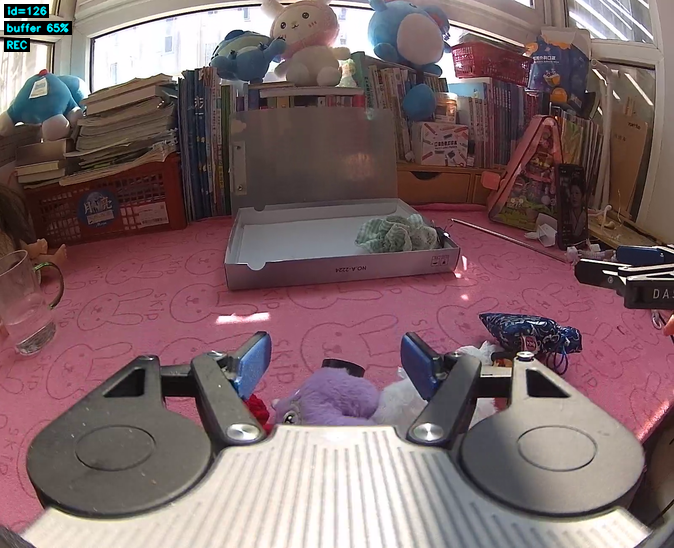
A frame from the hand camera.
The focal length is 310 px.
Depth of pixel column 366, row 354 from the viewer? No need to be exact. 27 cm
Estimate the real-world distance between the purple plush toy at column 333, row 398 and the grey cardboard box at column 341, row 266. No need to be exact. 20 cm
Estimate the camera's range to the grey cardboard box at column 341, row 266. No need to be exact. 37 cm
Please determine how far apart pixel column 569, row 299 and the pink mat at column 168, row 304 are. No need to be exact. 52 cm
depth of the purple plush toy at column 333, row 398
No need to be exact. 18 cm
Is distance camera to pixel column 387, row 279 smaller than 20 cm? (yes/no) no
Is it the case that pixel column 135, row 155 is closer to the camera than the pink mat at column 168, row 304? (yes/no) no
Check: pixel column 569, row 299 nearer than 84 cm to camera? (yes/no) yes
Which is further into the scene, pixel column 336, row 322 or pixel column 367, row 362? pixel column 336, row 322
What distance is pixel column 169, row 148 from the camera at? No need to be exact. 45 cm
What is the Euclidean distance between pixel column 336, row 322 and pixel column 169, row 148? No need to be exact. 40 cm
